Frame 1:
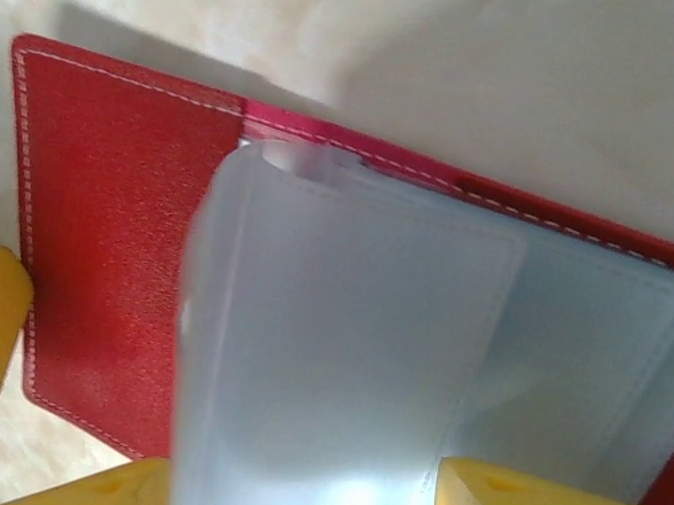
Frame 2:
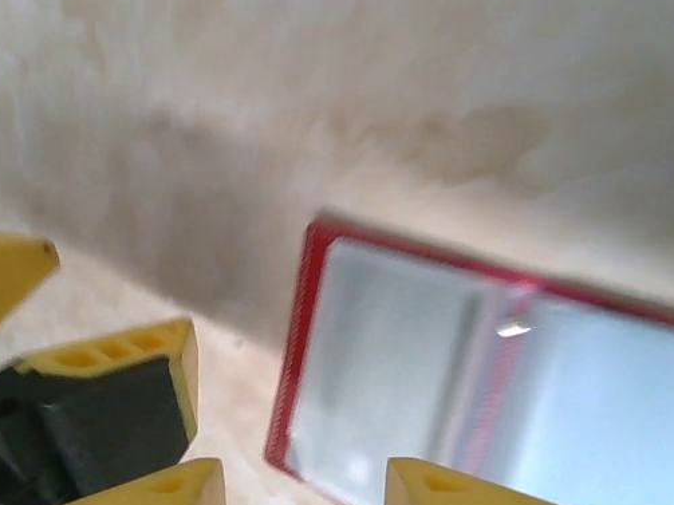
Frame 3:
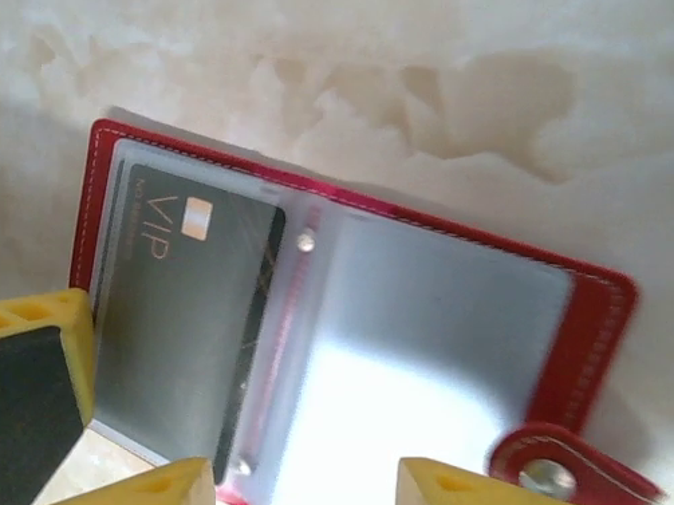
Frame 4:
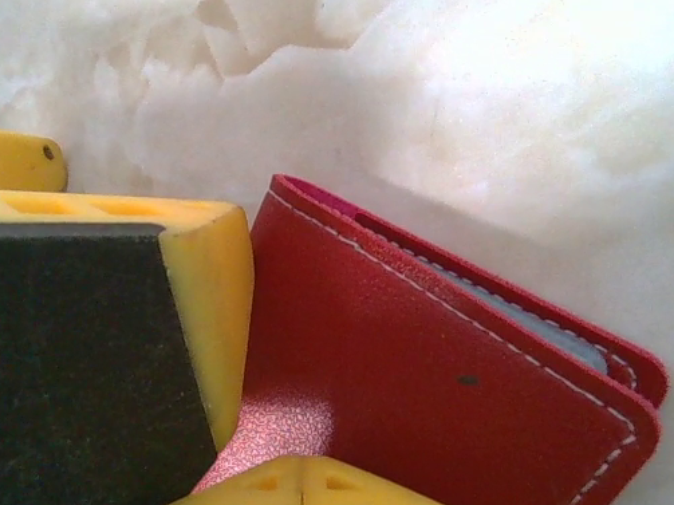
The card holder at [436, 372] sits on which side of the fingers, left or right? Looks like right.
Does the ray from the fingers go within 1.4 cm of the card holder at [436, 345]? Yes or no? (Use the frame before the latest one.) no
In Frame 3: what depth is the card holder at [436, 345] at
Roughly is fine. I'd say 14 cm.
